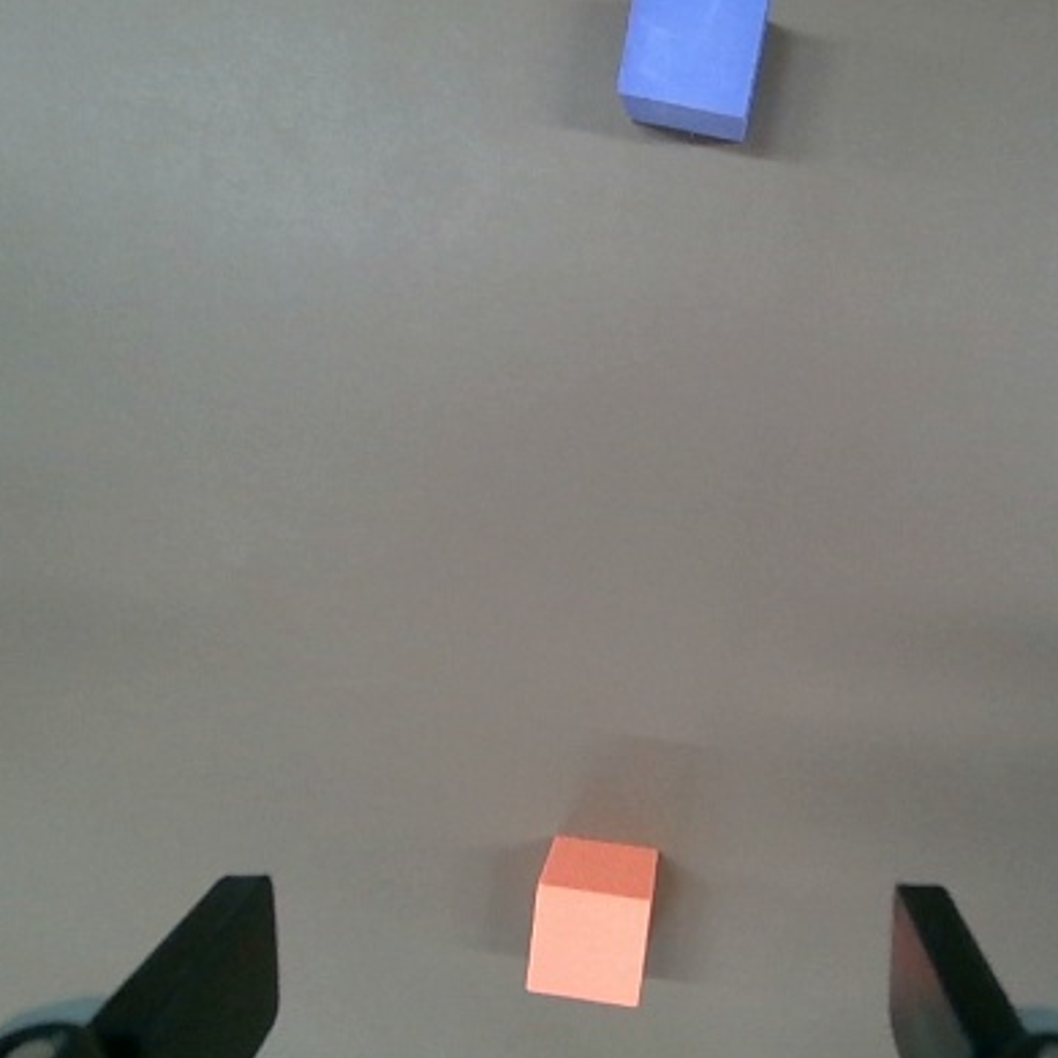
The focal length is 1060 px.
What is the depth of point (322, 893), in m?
0.618
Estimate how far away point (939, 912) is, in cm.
13.6
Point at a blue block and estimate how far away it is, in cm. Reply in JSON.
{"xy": [694, 33], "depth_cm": 47.0}
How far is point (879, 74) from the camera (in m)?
0.524
